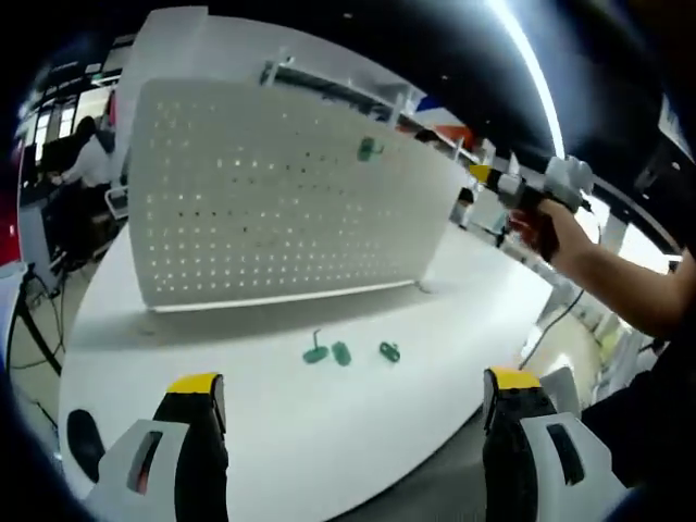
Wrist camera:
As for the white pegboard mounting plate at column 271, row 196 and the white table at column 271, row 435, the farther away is the white pegboard mounting plate.
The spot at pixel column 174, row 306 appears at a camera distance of 0.317 metres.
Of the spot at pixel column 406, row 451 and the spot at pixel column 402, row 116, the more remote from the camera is the spot at pixel column 402, row 116.
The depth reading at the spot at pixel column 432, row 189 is 0.510 metres.
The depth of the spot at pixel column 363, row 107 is 2.579 metres.
